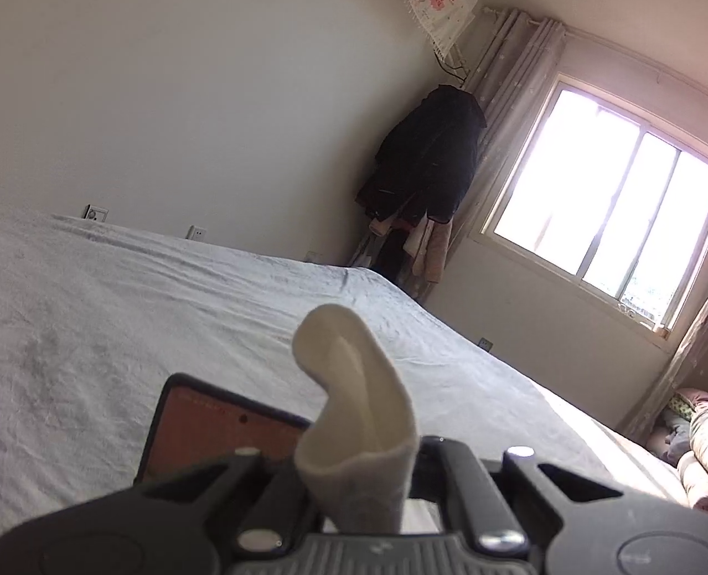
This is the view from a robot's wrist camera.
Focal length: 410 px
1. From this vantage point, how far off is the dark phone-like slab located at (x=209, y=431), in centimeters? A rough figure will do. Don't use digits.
eighteen centimetres
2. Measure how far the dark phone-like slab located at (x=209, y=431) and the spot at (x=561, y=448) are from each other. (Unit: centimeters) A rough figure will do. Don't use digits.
eighty-four centimetres
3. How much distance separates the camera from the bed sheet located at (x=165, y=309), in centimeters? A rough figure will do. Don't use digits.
fifty-nine centimetres
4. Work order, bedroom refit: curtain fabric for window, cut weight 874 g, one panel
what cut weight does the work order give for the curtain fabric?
The work order gives a cut weight of 874 g.
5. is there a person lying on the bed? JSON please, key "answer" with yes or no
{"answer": "no"}
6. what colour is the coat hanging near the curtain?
black or very dark
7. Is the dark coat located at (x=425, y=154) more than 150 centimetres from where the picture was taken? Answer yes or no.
yes
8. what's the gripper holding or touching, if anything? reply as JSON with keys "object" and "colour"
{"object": "curved, smooth piece standing up between the jaws", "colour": "off-white"}
